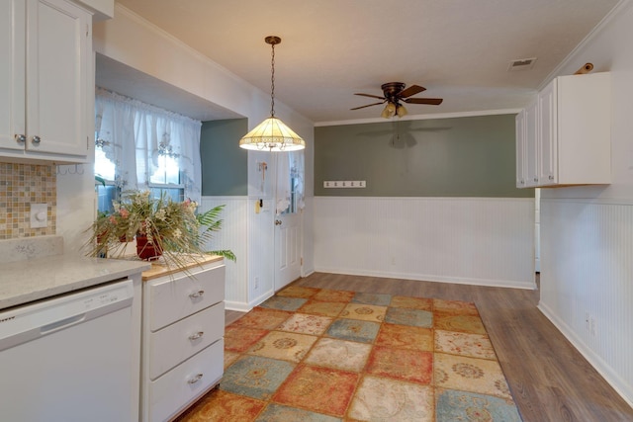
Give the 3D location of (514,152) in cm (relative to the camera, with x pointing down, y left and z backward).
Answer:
(-81, -276, -469)

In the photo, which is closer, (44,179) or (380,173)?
(44,179)

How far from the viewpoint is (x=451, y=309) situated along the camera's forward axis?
3766 millimetres

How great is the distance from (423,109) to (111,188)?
155 inches

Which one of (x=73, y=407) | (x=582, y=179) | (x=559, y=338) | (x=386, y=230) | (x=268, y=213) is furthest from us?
(x=386, y=230)

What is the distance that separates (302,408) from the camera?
1993mm

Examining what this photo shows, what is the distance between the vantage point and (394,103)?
371 centimetres

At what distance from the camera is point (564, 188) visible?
3.14 metres

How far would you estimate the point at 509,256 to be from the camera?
15.3ft

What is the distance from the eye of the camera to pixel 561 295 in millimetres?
3197

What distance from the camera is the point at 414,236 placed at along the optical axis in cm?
513

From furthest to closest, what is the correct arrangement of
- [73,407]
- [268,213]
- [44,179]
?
[268,213] → [44,179] → [73,407]

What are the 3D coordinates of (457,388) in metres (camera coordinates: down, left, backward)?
(1.16, -0.92, -2.20)

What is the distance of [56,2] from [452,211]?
15.6ft

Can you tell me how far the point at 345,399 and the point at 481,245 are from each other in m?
3.55

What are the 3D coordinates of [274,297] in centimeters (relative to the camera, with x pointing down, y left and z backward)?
(108, 52, -417)

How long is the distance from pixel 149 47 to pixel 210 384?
2342mm

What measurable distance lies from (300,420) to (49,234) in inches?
68.2

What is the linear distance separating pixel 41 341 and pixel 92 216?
3.45ft

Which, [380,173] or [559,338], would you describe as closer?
[559,338]

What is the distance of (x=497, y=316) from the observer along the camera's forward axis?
11.6 feet

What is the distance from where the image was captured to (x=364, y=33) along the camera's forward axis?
2.54m

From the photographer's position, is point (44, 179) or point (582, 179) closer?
point (44, 179)
